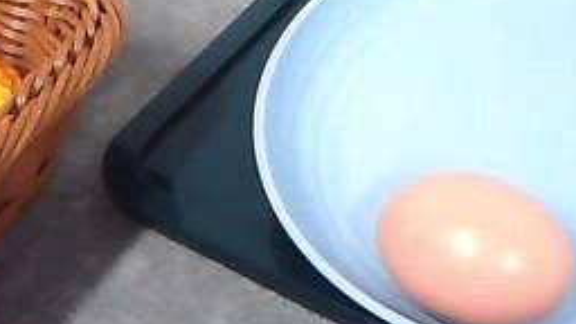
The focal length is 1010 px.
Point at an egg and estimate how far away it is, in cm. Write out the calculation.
Location: (471, 244)
Endpoints: (384, 205), (566, 295)
Apparent size = √((566 − 384)² + (295 − 205)²) = 203 px
Physical size ≈ 5.7 cm
Distance from the camera = focal length × physical size / apparent size = 1010 × 5.7 / 203 = 28.4 cm
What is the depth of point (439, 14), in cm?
38.4
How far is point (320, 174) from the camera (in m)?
0.335
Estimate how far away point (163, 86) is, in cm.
38.4
